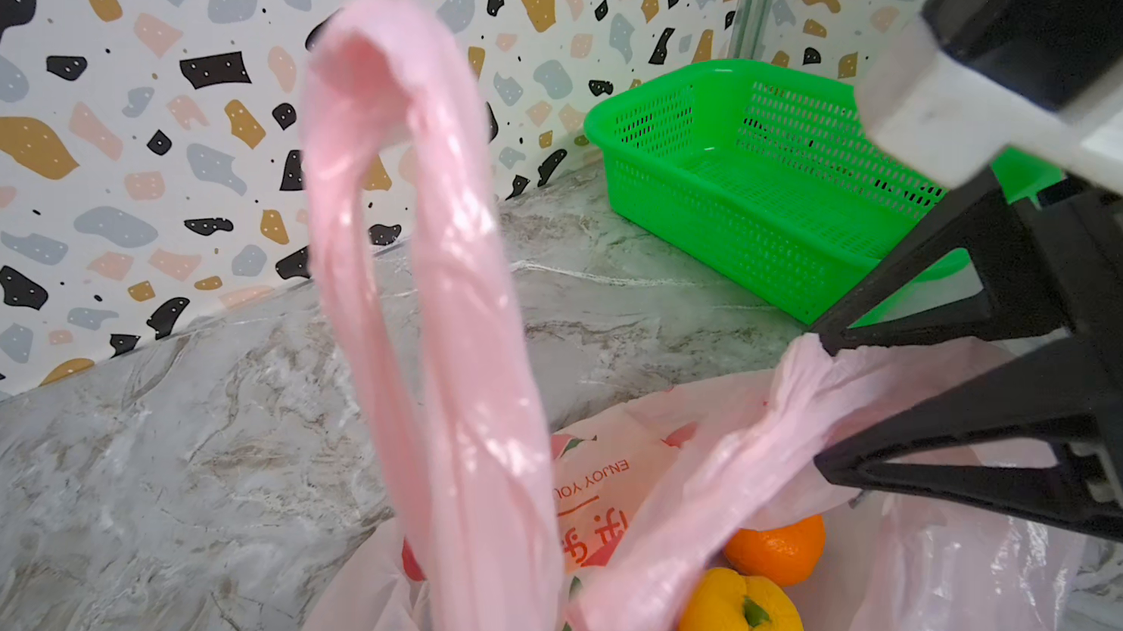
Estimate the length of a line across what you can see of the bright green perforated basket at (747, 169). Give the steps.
Physical span: about 25.0 cm
Edges: (676, 245), (838, 82)
Span in pixels = sqrt((838 - 676)^2 + (245 - 82)^2) = 230 px
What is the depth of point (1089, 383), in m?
0.121
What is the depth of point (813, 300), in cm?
43.3
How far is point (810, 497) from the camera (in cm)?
21.7
